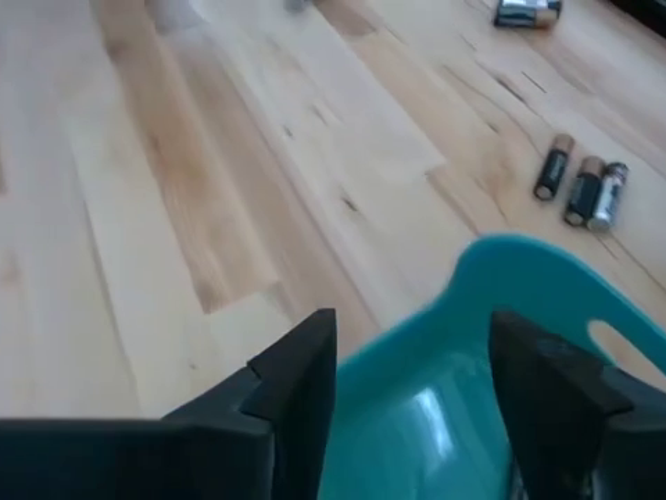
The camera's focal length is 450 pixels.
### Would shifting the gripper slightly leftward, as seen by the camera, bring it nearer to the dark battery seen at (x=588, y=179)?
No

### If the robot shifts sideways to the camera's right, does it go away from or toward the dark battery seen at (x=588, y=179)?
Toward

